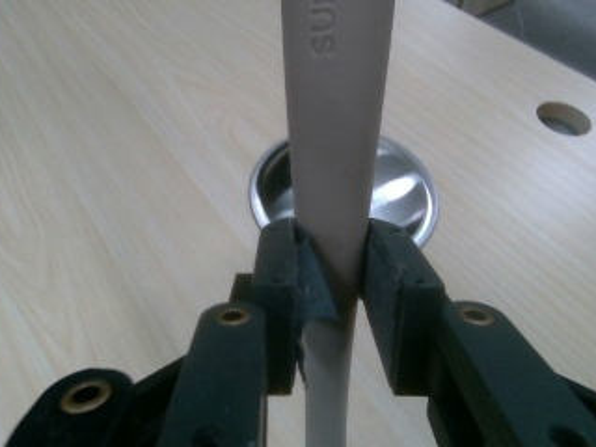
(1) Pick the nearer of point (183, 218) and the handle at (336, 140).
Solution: The handle at (336, 140).
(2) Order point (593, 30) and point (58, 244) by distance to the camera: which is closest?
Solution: Point (58, 244).
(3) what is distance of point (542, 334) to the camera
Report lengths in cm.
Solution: 25.7 cm.
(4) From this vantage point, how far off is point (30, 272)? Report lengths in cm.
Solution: 27.2 cm.
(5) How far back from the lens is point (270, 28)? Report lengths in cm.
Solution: 45.2 cm.
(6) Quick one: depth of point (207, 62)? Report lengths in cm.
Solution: 41.3 cm.
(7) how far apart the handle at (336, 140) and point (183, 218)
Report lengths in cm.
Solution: 24.3 cm.
